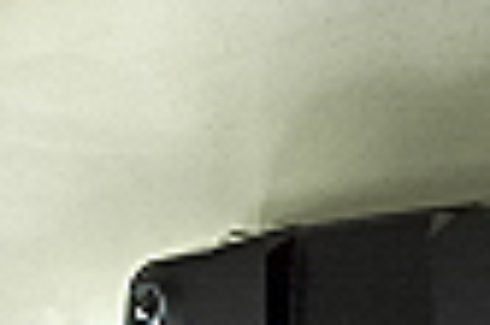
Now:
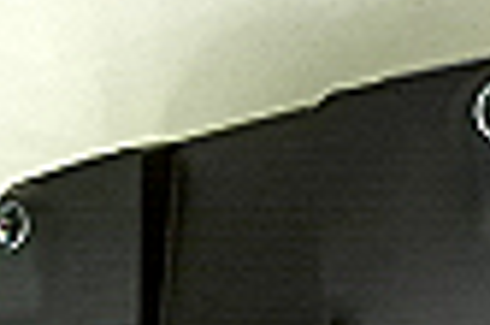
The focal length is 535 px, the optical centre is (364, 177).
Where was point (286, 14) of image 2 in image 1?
[389, 78]
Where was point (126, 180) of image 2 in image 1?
[252, 276]
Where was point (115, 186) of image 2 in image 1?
[241, 280]
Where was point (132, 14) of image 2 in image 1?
[239, 68]
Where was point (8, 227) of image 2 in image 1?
[147, 309]
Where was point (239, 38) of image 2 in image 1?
[342, 98]
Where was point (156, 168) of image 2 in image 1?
[278, 263]
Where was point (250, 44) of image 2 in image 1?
[354, 105]
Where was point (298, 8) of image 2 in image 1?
[401, 72]
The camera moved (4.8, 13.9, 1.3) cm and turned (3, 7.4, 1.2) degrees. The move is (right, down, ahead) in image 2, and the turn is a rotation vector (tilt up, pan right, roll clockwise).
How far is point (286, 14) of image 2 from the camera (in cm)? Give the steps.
In image 1: (389, 78)
Lens distortion: small
Corrected for the turn = (389, 78) rotated by (-3, -7.4, -1.2) degrees = (318, 107)
Disparity in y = 107 - 14 = 93 px
Pixels from centre = 107 - 177 = -70 px
Depth = (focal length · move down - pixels from centre · move ahead) / disparity = (535 · 13.9 - (-70) · 1.3) / 93 = (7436.5 - (-91)) / 93 = 7527.5 / 93 = 80.9 cm
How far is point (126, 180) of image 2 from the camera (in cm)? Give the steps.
In image 1: (252, 276)
Lens distortion: small
Corrected for the turn = (252, 276) rotated by (-3, -7.4, -1.2) degrees = (178, 313)
Disparity in y = 313 - 180 = 133 px
Pixels from centre = 313 - 177 = 136 px
Depth = (focal length · move down - pixels from centre · move ahead) / disparity = (535 · 13.9 - 136 · 1.3) / 133 = (7436.5 - 176.8) / 133 = 7259.7 / 133 = 54.6 cm
